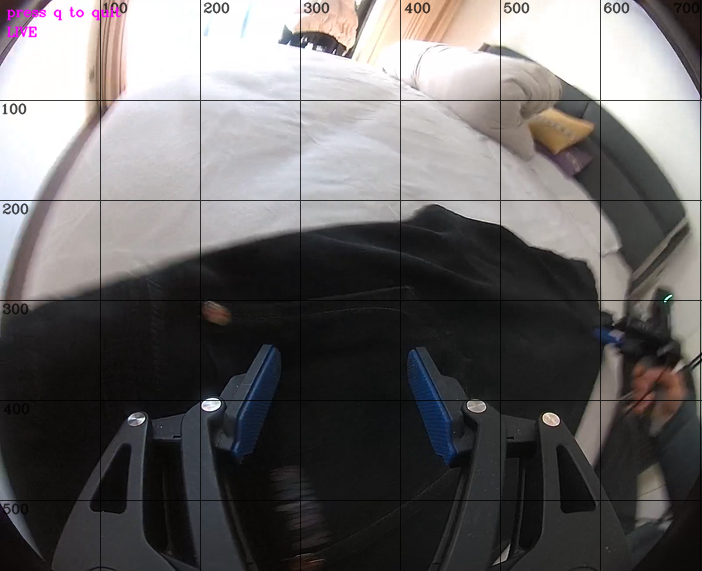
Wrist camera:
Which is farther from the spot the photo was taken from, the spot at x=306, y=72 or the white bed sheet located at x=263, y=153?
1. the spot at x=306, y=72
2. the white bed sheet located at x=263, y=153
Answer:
1.
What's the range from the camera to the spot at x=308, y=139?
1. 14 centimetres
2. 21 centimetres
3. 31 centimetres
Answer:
3.
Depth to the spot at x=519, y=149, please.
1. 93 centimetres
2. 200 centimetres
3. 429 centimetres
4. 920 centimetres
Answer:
1.
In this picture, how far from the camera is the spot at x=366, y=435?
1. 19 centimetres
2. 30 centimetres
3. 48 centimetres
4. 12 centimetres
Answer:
4.
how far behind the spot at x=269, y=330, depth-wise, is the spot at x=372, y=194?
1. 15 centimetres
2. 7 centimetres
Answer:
1.
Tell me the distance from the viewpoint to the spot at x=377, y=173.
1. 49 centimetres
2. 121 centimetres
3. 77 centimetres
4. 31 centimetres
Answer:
4.
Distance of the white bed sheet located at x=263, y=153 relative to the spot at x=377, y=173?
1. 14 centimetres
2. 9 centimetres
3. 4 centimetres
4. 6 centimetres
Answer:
1.
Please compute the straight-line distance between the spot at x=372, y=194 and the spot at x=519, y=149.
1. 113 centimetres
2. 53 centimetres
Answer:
1.
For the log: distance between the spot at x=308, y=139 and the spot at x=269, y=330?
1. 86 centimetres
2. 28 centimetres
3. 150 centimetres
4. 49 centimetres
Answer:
2.
